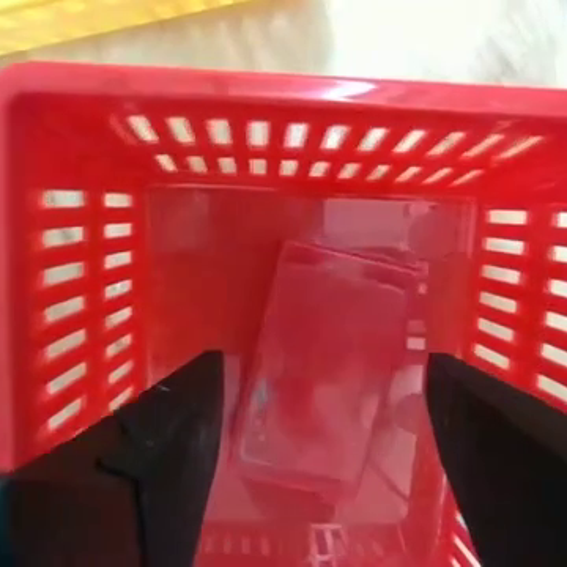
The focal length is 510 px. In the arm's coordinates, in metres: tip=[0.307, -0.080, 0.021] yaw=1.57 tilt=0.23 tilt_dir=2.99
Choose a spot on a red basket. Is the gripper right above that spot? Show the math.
Red basket: pixel (59, 300)
Spot straight below the gripper: (313, 339)
Offset right in the picture ≈ -0.052 m
Offset up in the picture ≈ 0.017 m
Picture right, in the arm's axes = (cos(yaw), sin(yaw)) = (cos(1.57), sin(1.57)) = (0.001, 1.000)
Picture up, in the arm's axes = (-sin(yaw), cos(yaw)) = (-1.000, 0.001)
Move = offset right · picture right + offset up · picture up = -0.052 · (0.001, 1.000) + 0.017 · (-1.000, 0.001) = (-0.017, -0.052) m
Target = tip + move = (0.307, -0.080) + (-0.017, -0.052) = (0.290, -0.132) m
Length of the move = √((-0.017)² + (-0.052)²) = 0.055 m
Lined up (within 0.02 m)? 0.055 ≥ 0.02, so no
